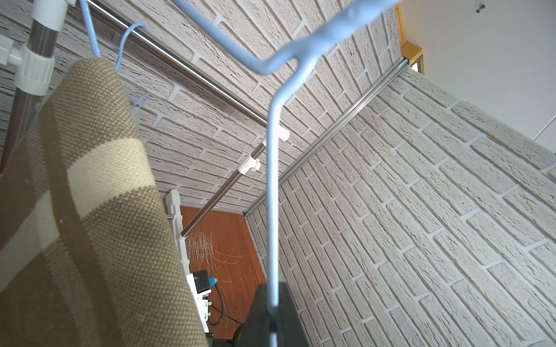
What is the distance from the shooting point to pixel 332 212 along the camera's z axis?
788mm

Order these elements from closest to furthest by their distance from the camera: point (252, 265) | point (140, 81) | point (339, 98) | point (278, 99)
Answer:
point (278, 99) → point (140, 81) → point (339, 98) → point (252, 265)

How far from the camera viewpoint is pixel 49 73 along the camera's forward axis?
0.802 feet

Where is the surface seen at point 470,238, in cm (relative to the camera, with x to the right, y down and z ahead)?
(53.9, 15.2, 53.2)

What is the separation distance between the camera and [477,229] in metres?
0.529

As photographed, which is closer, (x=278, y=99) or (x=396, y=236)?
(x=278, y=99)

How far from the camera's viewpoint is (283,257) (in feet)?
2.903

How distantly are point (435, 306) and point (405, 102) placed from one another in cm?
62.0

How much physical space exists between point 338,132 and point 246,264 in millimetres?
659

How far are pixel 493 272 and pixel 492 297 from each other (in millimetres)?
58

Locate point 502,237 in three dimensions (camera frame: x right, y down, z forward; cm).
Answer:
(58.5, 14.0, 49.8)

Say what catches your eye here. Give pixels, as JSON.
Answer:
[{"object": "thin blue wire hanger", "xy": [272, 195]}]

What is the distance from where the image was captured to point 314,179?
2.852ft

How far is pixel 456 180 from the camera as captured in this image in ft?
1.883

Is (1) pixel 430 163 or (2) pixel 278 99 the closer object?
(2) pixel 278 99

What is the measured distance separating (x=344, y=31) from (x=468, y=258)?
717 mm

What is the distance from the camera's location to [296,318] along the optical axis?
0.069 m

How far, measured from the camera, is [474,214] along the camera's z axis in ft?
1.762
